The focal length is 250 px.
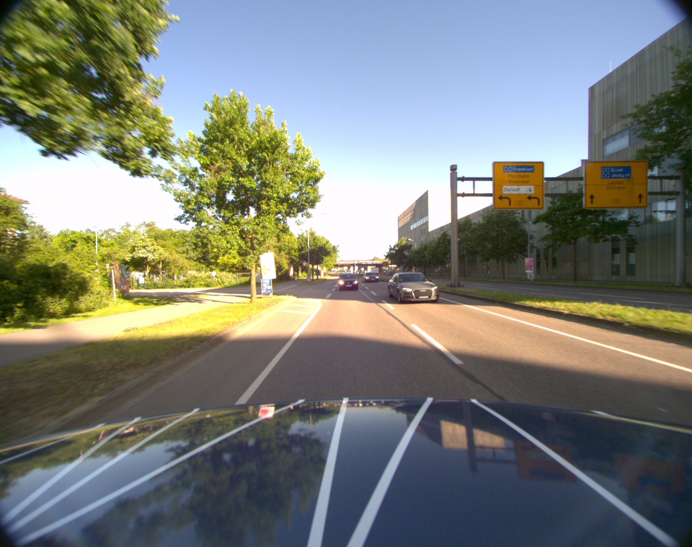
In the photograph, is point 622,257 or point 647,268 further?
point 622,257

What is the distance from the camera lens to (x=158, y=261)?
116ft

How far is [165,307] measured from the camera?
13236 mm

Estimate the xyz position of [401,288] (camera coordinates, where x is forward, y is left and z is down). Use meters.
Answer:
(12.22, -2.72, 0.74)

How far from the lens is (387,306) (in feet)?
37.5

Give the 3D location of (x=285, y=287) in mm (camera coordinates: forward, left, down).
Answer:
(29523, 7223, 1620)

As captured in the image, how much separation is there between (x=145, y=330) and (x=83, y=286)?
21.0ft

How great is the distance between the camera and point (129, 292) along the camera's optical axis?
20.3 meters

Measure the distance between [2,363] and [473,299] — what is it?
14.5m

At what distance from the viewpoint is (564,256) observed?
3157cm

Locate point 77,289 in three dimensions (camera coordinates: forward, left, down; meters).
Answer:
(11.04, 11.92, 0.69)

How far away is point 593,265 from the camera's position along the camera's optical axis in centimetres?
2797

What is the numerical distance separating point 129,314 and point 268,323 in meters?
7.00

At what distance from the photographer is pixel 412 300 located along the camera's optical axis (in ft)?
42.8

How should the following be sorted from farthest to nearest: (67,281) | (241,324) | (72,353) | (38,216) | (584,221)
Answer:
(584,221) > (38,216) > (67,281) > (241,324) > (72,353)

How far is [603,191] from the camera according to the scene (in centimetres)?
1555

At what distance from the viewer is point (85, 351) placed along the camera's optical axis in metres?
5.53

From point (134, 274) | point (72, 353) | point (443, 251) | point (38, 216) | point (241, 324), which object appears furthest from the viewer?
point (443, 251)

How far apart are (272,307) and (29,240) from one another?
1226cm

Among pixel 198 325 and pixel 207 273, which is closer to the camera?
pixel 198 325

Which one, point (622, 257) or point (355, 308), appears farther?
point (622, 257)

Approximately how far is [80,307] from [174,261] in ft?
86.3

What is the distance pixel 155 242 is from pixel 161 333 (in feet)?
109
